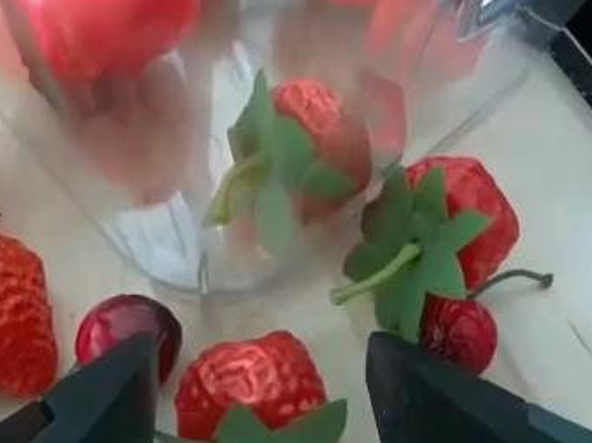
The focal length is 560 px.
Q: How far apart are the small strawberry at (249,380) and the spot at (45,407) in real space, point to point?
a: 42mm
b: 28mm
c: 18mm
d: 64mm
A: a
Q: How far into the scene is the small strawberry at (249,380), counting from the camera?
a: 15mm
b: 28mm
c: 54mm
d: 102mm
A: d
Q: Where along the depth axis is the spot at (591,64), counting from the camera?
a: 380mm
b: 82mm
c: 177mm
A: c
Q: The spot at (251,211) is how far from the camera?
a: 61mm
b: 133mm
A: b
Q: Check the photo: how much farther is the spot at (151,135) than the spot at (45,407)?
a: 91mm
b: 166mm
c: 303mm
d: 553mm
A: a
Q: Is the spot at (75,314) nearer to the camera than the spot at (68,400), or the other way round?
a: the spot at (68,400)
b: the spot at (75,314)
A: a
